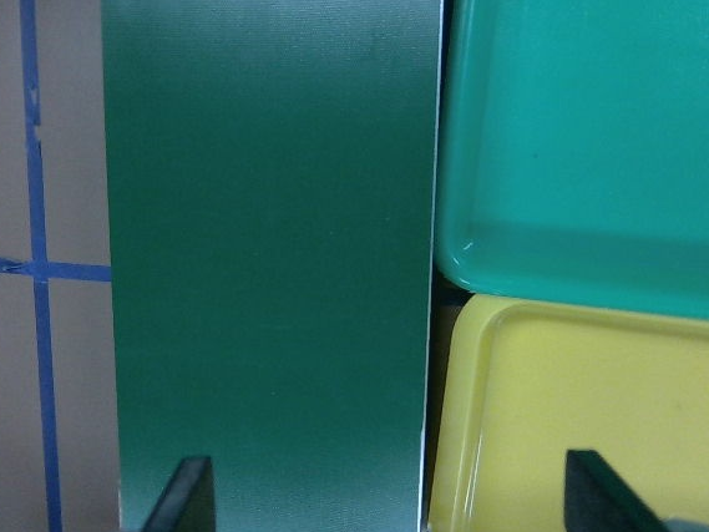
Query: So how far away from us is the surface at column 57, row 212 in this picture? Answer in meters. Answer in JSON.
Result: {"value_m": 0.350}
Query: Which is closest to the camera between the surface at column 370, row 273 and the surface at column 18, row 217? Answer in JSON.
Result: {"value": "surface at column 370, row 273"}
Query: What depth would a depth sensor at the camera report for the surface at column 505, row 127? Answer in meters. Answer in JSON.
Result: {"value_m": 0.298}
Query: From the camera's viewpoint, is the surface at column 272, row 339 closer in than the surface at column 72, row 515? Answer in JSON.
Result: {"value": true}
Query: From the camera, how far is the surface at column 638, row 8? Answer in meters. Answer in JSON.
Result: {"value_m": 0.282}
